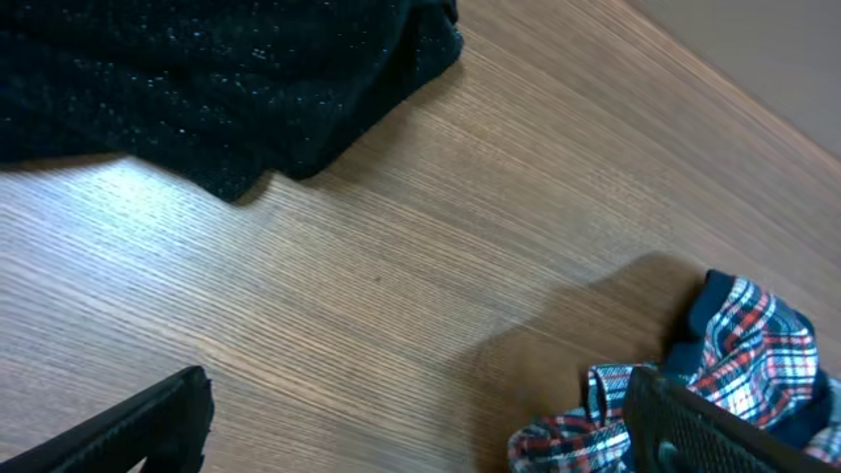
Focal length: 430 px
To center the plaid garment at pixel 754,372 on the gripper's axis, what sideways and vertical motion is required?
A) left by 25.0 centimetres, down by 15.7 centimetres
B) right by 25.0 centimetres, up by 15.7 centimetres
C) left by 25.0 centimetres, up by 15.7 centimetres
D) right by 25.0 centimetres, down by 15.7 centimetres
D)
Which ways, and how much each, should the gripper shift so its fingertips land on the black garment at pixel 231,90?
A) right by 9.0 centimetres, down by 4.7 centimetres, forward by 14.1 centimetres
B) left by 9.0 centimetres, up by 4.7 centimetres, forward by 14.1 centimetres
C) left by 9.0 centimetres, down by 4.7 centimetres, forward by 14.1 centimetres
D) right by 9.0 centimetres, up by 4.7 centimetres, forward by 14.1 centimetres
B)
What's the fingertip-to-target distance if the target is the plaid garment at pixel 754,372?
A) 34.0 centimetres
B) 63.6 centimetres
A)
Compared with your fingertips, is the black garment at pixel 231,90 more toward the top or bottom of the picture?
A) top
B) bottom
A)
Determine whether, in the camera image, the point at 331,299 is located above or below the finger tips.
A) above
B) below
A)
